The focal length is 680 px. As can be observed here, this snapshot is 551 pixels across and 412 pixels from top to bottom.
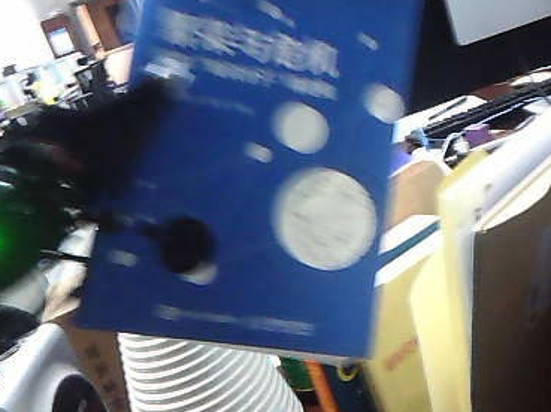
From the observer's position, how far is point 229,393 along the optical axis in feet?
2.09

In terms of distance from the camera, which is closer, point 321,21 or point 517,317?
point 517,317

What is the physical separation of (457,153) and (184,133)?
83.5 cm

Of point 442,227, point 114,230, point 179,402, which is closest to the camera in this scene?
point 442,227

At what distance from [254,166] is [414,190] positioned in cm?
18.6

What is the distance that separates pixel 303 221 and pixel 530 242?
5.56 inches

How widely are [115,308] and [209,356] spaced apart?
0.27 metres

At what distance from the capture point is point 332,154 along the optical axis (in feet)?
1.26

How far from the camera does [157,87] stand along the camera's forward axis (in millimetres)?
379

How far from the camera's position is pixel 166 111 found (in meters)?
0.38

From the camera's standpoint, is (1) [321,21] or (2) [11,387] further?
(2) [11,387]

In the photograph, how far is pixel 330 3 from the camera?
393 mm

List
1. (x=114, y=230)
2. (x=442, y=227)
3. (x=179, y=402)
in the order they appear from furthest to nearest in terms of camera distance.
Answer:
(x=179, y=402)
(x=114, y=230)
(x=442, y=227)

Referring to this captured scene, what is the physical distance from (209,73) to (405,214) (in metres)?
0.21

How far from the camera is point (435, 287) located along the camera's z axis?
0.34 m

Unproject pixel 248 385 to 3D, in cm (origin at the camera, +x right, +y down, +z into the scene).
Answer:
(-2.5, 16.9, 65.0)

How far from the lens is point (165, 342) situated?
0.62 meters

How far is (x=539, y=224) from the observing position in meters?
0.27

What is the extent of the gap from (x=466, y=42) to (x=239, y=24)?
31.55 inches

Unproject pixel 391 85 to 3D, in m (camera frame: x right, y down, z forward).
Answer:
(0.069, -0.071, 0.395)

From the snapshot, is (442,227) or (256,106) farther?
(256,106)

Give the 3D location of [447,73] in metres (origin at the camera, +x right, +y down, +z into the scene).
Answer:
(0.291, -0.224, 1.131)

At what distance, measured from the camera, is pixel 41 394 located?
663mm
